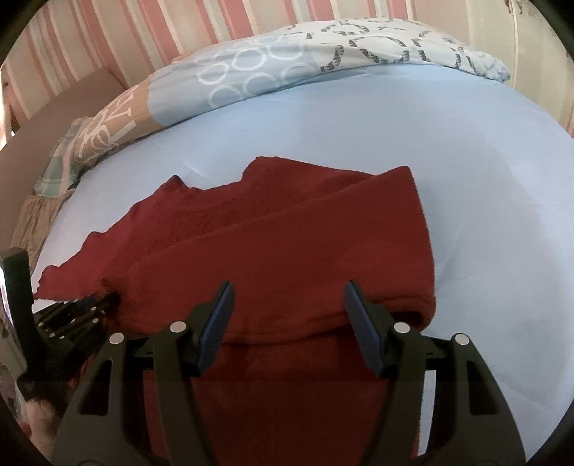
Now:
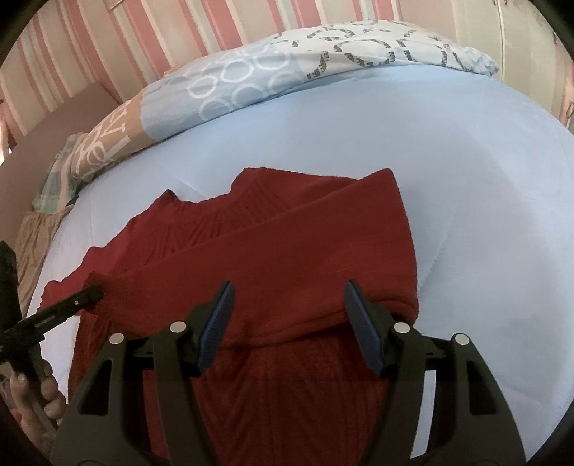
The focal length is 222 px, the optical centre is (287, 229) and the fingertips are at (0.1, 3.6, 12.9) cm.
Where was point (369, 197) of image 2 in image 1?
[387, 193]
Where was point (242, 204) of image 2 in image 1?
[254, 193]
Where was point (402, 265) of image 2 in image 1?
[419, 263]
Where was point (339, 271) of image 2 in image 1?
[354, 267]
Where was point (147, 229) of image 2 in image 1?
[152, 216]
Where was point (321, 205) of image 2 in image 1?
[339, 198]
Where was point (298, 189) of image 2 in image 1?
[313, 180]
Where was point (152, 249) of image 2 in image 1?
[156, 237]
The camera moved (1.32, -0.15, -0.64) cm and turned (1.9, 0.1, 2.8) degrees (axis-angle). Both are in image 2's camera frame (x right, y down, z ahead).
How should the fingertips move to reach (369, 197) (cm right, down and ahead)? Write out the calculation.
Same point in image 1: (387, 193)
Lens distortion: too large to triangulate
Depth by eye ~ 18.7 cm
Right of the camera ~ 7.4 cm
Down from the camera ~ -2.8 cm
Offset = (right, down, depth) - fingertips = (7.4, -2.8, 18.7) - (0.1, 3.6, 12.9) = (7.3, -6.4, 5.8) cm
If I closed now, would that point be between the fingertips? no
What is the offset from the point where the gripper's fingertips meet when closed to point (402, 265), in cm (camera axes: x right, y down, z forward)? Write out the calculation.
Same point in image 1: (419, 263)
Lens distortion: too large to triangulate
Depth by eye ~ 13.7 cm
Right of the camera ~ 8.0 cm
Down from the camera ~ 2.5 cm
Offset = (right, down, depth) - fingertips = (8.0, 2.5, 13.7) - (0.1, 3.6, 12.9) = (7.9, -1.1, 0.8) cm
If I closed now, would that point be between the fingertips? no
